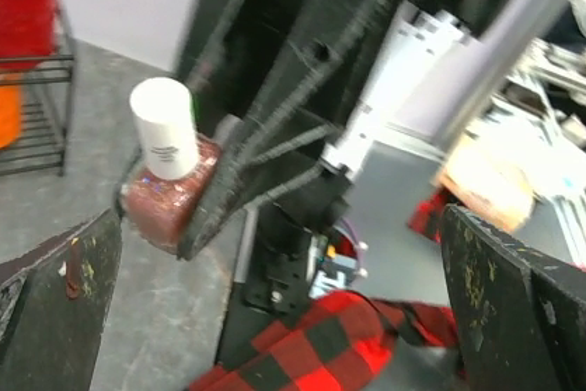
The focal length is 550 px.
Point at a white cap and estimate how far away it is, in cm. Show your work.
Location: (159, 100)
Edges: (139, 135), (192, 121)
Span in pixels = sqrt((192 - 139)^2 + (135 - 121)^2) = 55 px
Actual span ≈ 1.5 cm
Depth = focal length * actual span / span in pixels = 550 * 1.5 / 55 = 15.0 cm
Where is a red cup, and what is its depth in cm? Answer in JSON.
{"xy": [6, 2], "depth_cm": 46.7}
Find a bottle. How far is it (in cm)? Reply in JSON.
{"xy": [161, 195], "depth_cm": 17.4}
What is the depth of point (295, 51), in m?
0.188
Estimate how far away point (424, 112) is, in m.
0.894
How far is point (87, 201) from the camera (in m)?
0.609
